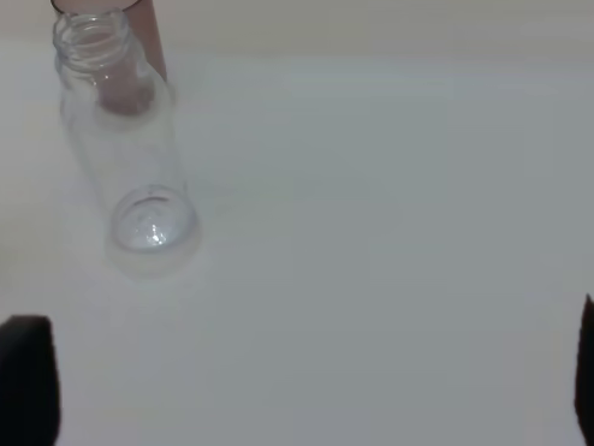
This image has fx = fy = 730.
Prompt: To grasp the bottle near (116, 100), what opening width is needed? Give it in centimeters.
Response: 5.6 cm.

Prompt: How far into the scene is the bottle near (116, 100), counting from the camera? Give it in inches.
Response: 15.3 in.

